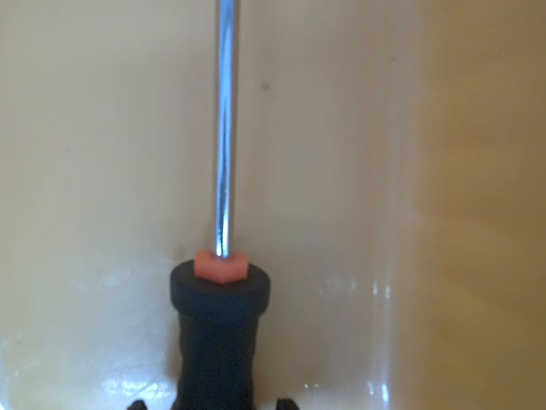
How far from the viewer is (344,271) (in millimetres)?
108

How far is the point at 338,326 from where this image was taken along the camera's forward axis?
11.0 cm

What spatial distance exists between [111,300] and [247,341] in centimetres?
4.7

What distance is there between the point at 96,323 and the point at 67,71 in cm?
7.3

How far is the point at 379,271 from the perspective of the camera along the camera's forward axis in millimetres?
109

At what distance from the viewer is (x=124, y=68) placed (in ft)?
0.299

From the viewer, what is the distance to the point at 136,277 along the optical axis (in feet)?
0.330

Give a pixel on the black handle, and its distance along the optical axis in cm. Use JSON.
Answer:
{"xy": [216, 350], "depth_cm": 8.2}

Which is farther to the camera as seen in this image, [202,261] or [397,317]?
[397,317]

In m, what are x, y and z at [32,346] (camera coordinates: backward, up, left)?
(-0.100, -0.044, 0.081)

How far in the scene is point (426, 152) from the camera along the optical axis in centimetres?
10.1

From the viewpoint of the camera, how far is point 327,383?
0.369ft

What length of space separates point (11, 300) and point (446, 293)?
0.428 feet

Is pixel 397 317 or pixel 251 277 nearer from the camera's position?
pixel 251 277

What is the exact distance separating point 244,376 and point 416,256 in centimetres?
5.8

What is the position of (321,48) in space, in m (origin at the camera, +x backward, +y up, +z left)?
(-0.097, 0.039, -0.012)

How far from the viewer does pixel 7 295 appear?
97mm
